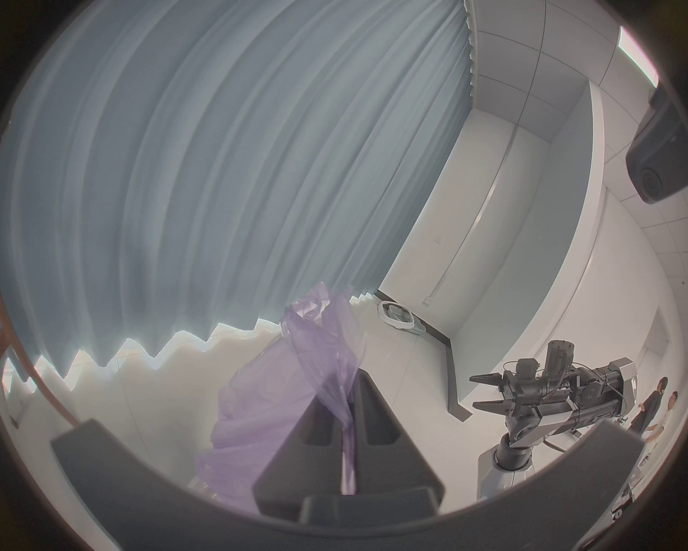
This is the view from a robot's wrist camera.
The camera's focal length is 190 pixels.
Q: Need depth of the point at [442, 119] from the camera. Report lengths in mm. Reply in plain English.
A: The point at [442, 119] appears at a camera distance of 1091 millimetres.
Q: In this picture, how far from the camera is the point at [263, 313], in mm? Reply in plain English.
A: Seen from the camera, the point at [263, 313] lies at a depth of 901 millimetres.
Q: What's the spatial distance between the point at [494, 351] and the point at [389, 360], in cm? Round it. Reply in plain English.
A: Going straight from the point at [494, 351] to the point at [389, 360] covers 71 centimetres.
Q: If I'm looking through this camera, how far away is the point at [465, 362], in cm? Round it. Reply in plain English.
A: The point at [465, 362] appears at a camera distance of 121 centimetres.
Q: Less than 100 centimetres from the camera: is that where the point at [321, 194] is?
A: yes
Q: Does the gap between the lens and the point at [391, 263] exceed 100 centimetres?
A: yes
